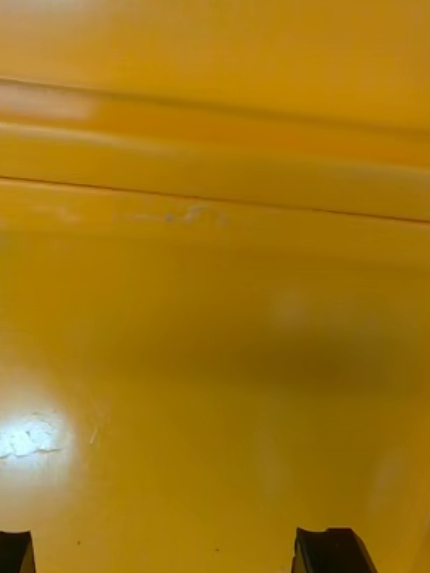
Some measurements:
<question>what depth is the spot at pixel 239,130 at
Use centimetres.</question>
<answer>20.4 centimetres</answer>
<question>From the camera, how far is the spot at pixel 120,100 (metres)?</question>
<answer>0.207 metres</answer>
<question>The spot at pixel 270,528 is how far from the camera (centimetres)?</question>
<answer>29.7 centimetres</answer>
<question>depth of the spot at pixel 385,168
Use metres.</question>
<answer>0.164 metres</answer>
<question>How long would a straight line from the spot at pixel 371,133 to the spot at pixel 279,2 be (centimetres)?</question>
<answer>6.0 centimetres</answer>
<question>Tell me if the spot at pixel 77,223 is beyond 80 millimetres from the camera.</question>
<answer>Yes</answer>
